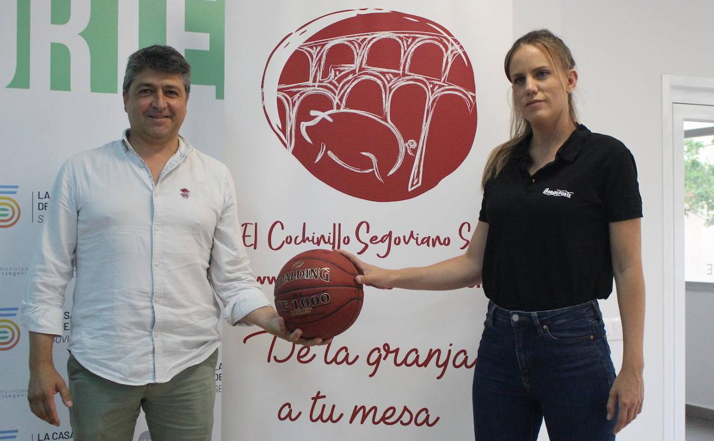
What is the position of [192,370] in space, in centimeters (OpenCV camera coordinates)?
(-47, 43, 182)

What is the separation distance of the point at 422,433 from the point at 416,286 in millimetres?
641

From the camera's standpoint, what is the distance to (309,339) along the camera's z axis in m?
1.82

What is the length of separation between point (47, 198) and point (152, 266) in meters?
0.53

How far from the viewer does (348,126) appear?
230 centimetres

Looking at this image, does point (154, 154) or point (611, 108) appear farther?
point (611, 108)

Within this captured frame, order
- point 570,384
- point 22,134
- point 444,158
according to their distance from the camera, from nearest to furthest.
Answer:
1. point 570,384
2. point 22,134
3. point 444,158

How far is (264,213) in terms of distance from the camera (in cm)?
222

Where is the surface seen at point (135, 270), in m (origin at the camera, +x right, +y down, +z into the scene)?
(-0.60, 0.14, 1.75)

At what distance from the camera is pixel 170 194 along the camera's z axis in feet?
5.95

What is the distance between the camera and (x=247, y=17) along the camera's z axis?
2.22 m

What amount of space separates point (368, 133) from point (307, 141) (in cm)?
23

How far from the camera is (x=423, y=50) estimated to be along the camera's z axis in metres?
2.37

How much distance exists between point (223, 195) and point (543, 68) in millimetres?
996

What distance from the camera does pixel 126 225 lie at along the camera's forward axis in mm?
1750

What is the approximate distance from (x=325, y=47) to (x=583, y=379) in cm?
140

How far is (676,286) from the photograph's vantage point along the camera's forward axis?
291 centimetres

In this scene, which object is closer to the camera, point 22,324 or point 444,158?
point 22,324

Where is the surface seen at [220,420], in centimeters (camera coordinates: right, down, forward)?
(-46, 67, 214)

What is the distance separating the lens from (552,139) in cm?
180

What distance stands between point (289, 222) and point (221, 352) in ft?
1.64

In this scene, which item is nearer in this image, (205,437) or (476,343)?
(205,437)

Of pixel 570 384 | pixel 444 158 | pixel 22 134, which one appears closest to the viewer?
pixel 570 384
